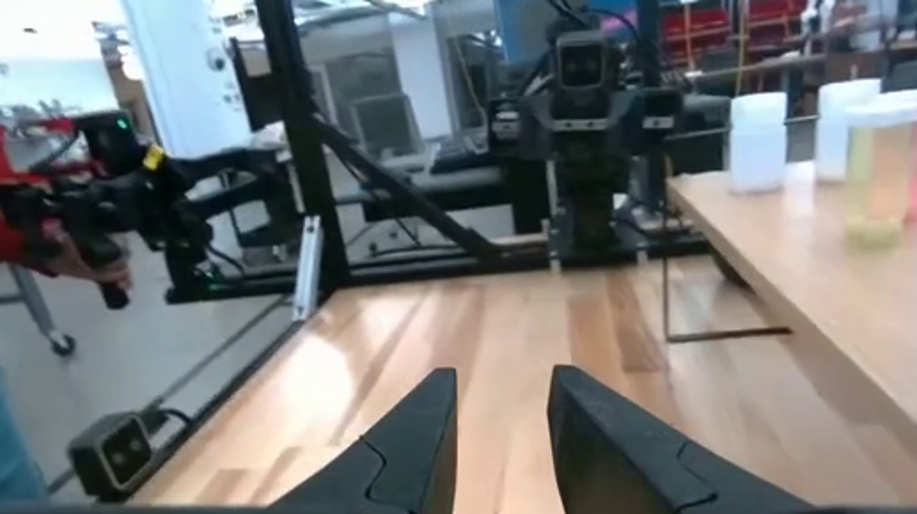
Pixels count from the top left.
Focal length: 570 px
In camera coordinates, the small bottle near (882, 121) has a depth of 24.0 cm.
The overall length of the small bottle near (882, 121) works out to 6.2 cm.
